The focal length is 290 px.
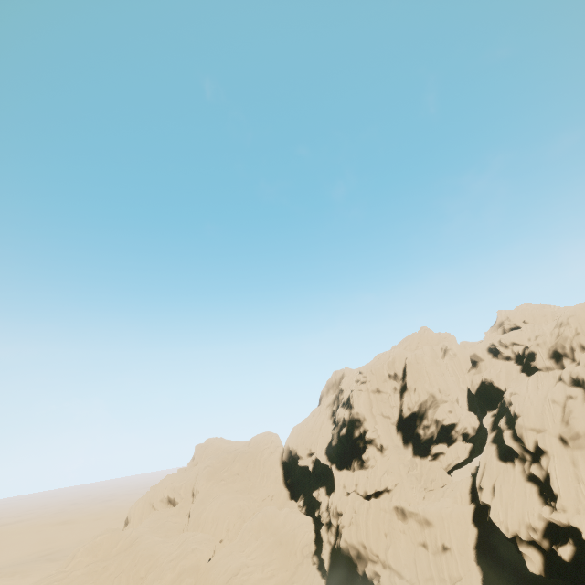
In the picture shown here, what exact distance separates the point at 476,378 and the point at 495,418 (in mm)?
10812

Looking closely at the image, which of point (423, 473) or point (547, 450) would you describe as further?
point (423, 473)

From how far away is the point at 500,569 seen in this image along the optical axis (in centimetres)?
3541

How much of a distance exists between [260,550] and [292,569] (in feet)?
19.6

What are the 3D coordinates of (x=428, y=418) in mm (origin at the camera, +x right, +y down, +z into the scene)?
(23711, 21954, 51094)

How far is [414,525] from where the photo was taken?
40781 millimetres

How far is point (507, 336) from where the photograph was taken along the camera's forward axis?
189 feet

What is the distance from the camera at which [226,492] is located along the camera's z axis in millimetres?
63281

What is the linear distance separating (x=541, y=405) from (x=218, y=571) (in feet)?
177

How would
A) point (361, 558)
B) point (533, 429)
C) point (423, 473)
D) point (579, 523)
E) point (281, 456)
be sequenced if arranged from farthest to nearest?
point (281, 456) > point (423, 473) > point (361, 558) > point (533, 429) > point (579, 523)

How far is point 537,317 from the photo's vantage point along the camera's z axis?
199ft

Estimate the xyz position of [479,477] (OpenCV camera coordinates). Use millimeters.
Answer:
(26960, 26697, 42188)

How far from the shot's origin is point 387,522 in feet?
136

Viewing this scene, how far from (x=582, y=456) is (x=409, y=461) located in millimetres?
24904

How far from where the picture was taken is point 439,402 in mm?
51812

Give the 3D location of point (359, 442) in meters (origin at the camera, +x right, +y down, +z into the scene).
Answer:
(11.61, 25.99, 50.56)

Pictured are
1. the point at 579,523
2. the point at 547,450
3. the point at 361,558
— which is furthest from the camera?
the point at 361,558

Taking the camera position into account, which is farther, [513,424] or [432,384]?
[432,384]

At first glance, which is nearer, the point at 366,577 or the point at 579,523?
the point at 579,523

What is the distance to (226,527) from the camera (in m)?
56.1

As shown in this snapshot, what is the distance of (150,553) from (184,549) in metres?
5.60

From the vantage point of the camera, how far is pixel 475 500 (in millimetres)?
41875

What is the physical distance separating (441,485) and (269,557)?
103 feet
